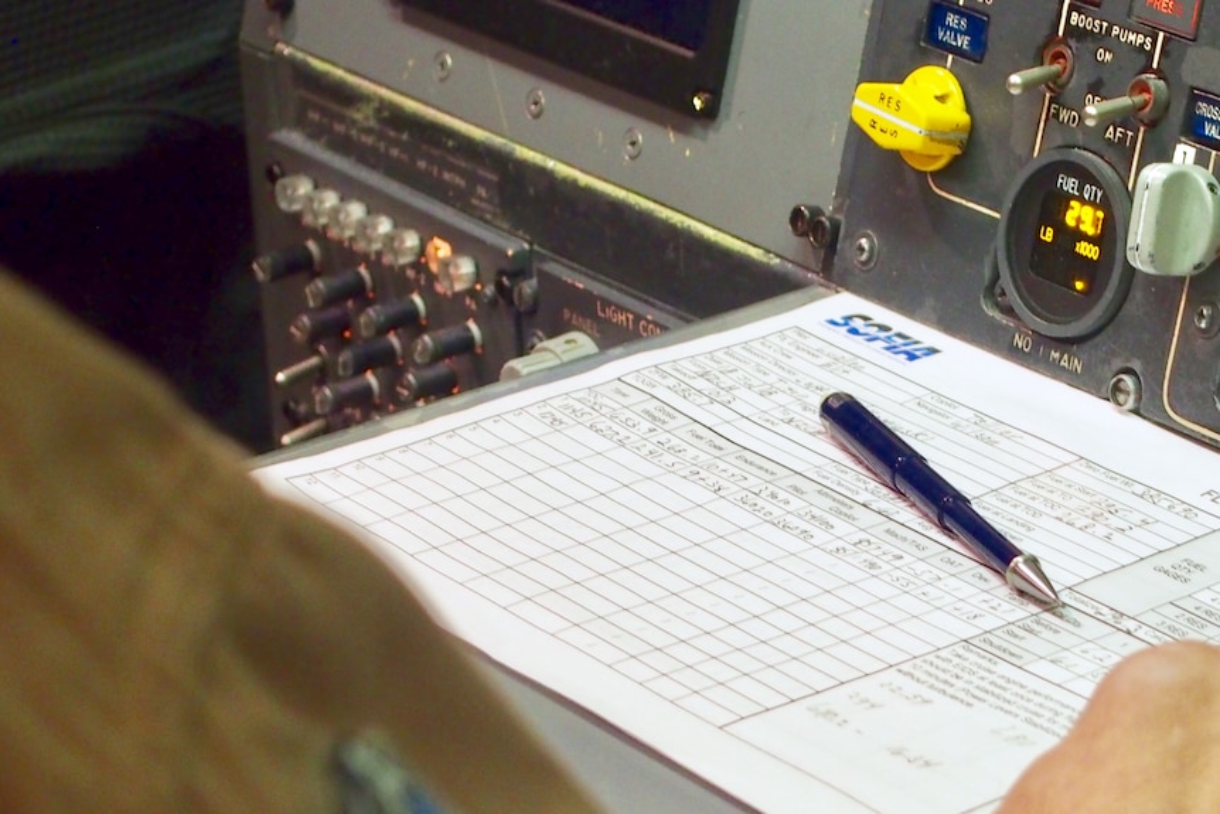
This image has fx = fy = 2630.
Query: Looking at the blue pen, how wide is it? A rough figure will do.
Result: 14 mm
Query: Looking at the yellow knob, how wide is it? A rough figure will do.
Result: 50 mm
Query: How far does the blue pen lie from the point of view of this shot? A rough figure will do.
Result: 991 mm
